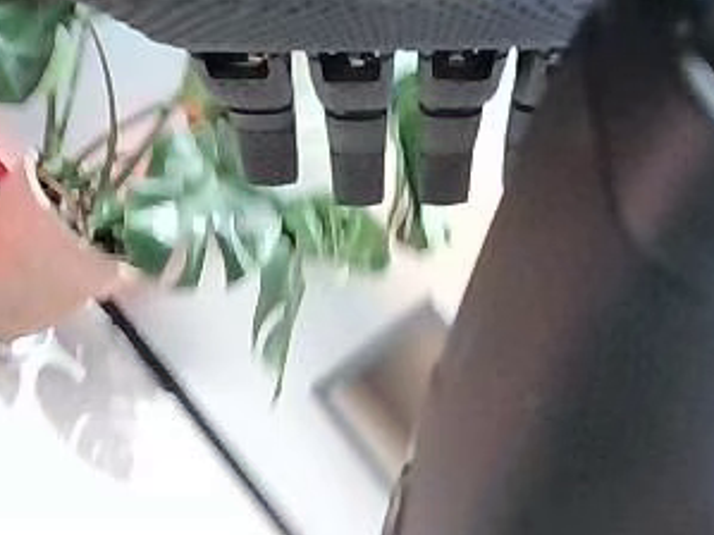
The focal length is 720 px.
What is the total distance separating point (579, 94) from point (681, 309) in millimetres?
19

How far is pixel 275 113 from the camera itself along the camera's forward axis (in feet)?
0.510

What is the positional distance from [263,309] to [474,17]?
738 mm

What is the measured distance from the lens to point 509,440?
6.4 centimetres

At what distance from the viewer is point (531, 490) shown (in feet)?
0.210

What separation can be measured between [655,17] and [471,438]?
4.1cm

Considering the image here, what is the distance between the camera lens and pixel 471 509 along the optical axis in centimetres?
7.0

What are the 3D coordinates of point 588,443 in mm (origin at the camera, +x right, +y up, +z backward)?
(19, -14, -59)

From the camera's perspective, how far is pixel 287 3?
0.089 metres

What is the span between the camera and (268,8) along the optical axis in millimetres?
91

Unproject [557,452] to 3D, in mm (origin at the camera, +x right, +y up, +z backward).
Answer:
(17, -16, -61)

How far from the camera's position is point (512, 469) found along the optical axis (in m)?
0.065

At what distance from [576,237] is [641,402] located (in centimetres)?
1.4

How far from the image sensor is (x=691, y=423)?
0.176 ft

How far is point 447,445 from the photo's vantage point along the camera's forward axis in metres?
0.073

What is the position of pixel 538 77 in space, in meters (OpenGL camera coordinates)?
(0.031, 0.033, -0.121)
